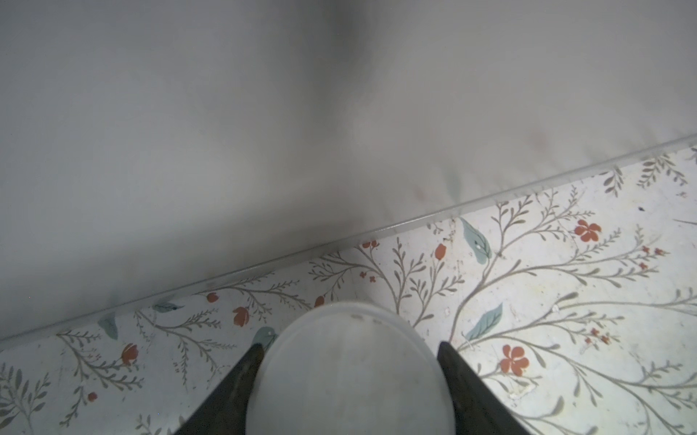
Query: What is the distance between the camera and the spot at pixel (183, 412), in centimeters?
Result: about 14.9 cm
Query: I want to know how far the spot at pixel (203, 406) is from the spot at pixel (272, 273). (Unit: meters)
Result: about 0.104 m
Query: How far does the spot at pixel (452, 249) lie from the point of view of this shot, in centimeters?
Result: about 16.0 cm
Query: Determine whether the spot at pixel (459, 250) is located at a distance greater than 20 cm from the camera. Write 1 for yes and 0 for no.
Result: 0
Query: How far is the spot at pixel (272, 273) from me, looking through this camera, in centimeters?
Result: about 16.7 cm
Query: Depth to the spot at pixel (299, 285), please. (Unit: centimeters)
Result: about 16.3 cm
